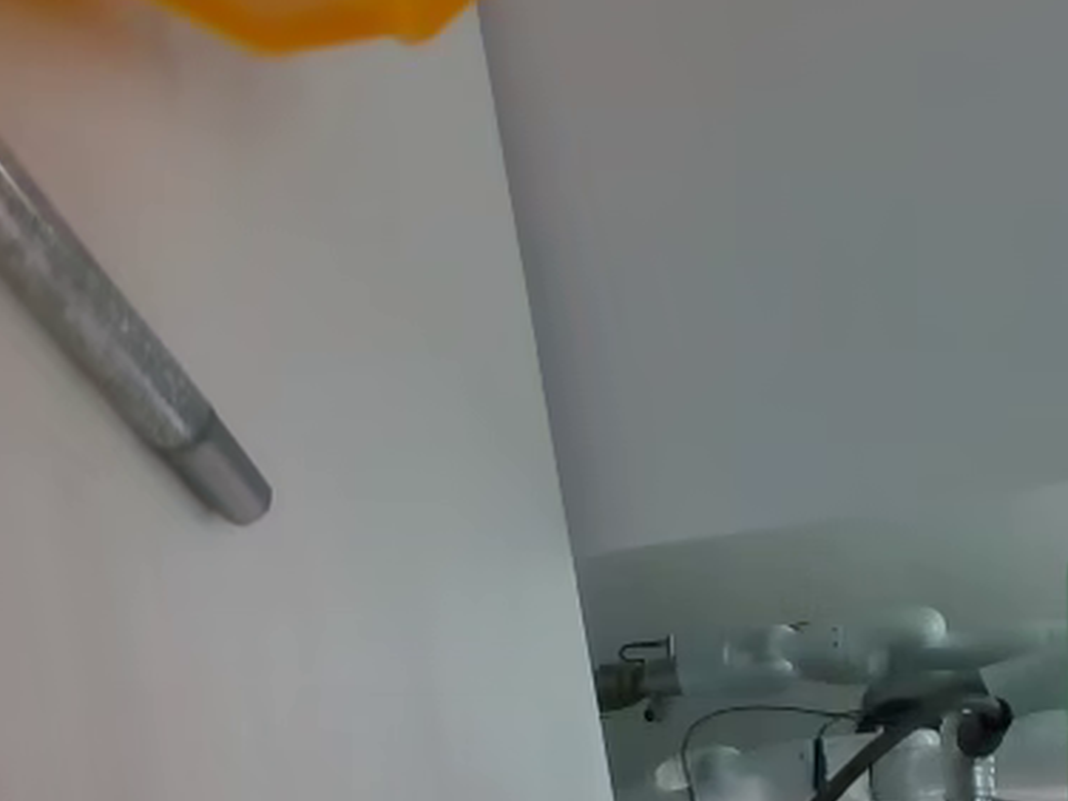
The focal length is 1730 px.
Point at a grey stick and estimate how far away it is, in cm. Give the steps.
Location: (86, 325)
Edges: (61, 351), (123, 297)
Size in pixels = √((123 − 61)² + (351 − 297)²) = 82 px
Actual size ≈ 1.5 cm
Distance from the camera = focal length × actual size ÷ size in pixels = 1730 × 1.5 ÷ 82 = 31.6 cm
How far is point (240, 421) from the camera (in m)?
0.408
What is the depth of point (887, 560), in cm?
251.5
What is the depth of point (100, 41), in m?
0.371
